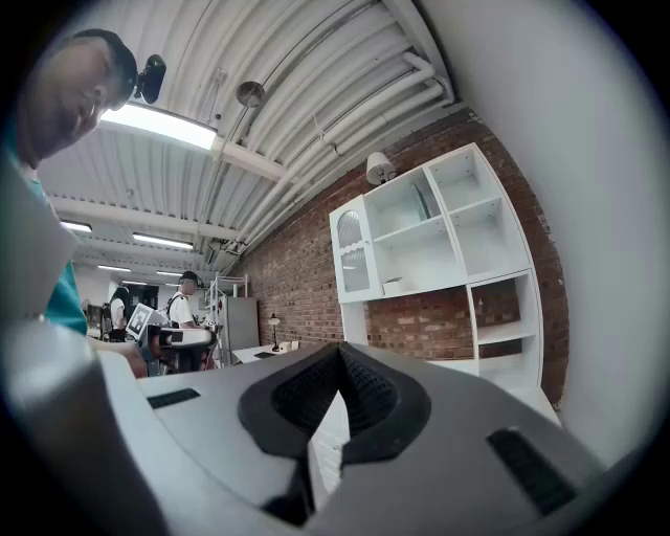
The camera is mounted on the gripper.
depth reading for the book at (422, 202) = 0.75 meters
depth reading for the surface at (223, 196) = 1.97 meters
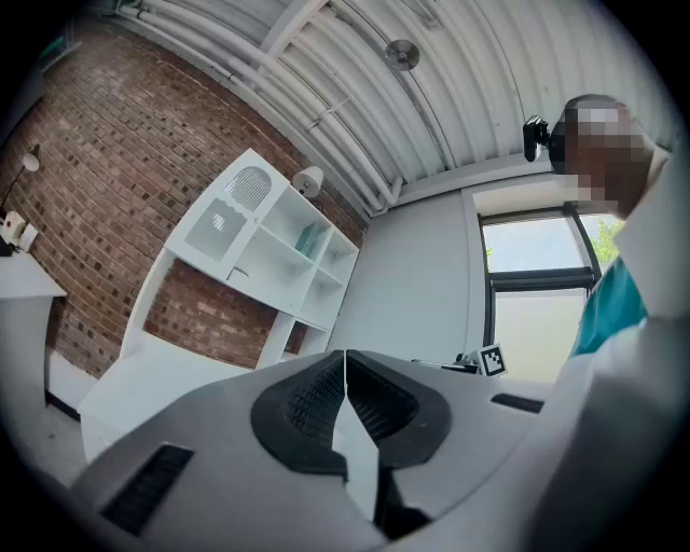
depth reading for the book at (311, 238) = 0.99 meters
depth reading for the surface at (461, 251) = 1.01 meters
